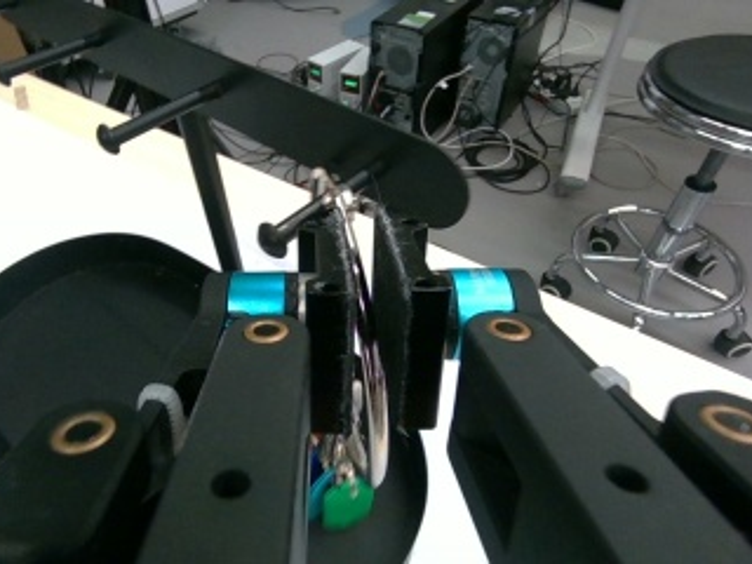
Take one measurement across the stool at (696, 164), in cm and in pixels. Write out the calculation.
Physical span ~ 52.1 cm
Endpoints: (645, 317), (739, 37)
Apparent span = sqrt((739 - 645)**2 + (317 - 37)**2) = 295 px
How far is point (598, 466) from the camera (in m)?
0.05
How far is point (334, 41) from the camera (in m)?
2.14
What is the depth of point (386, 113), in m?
1.55
